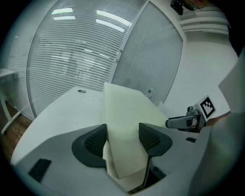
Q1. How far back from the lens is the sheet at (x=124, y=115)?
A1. 11.1 cm

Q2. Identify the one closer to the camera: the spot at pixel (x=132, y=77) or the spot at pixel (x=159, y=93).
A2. The spot at pixel (x=132, y=77)

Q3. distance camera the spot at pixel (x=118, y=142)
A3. 6.9 cm

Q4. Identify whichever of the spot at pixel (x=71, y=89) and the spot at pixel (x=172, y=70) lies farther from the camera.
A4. The spot at pixel (x=172, y=70)

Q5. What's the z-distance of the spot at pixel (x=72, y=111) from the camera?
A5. 20.5 cm

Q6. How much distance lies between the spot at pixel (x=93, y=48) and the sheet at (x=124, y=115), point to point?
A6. 59.0 cm

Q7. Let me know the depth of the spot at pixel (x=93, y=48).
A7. 37.6 cm

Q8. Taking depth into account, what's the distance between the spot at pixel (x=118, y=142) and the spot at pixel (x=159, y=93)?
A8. 98.8 cm

